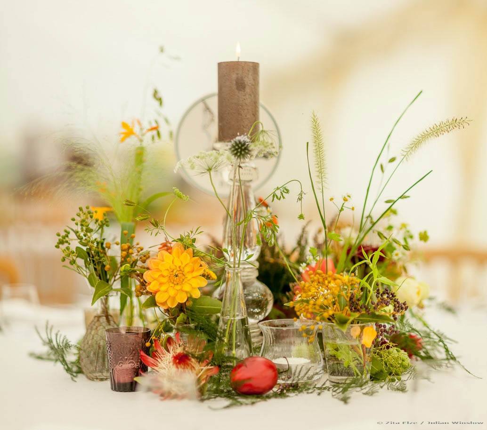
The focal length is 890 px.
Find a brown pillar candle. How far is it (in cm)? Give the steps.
Position in the image: (237, 98)
Edges: (232, 138), (240, 61)
Size in pixels = √((240 − 232)² + (138 − 61)²) = 77 px
True size ≈ 12.9 cm
Depth = focal length × true size / size in pixels = 890 × 12.9 / 77 = 149.1 cm
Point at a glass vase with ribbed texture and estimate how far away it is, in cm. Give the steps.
Position in the image: (97, 344)
Edges: (92, 380), (103, 298)
Size in pixels = √((103 − 92)² + (380 − 298)²) = 83 px
True size ≈ 13.4 cm
Depth = focal length × true size / size in pixels = 890 × 13.4 / 83 = 143.7 cm
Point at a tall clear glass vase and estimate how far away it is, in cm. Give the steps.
Position in the image: (232, 322)
Edges: (232, 365), (234, 268)
Size in pixels = √((234 − 232)² + (365 − 268)²) = 97 px
True size ≈ 14.7 cm
Depth = focal length × true size / size in pixels = 890 × 14.7 / 97 = 134.9 cm
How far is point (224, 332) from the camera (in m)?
1.351
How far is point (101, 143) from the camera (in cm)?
157.3
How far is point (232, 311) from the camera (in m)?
1.348
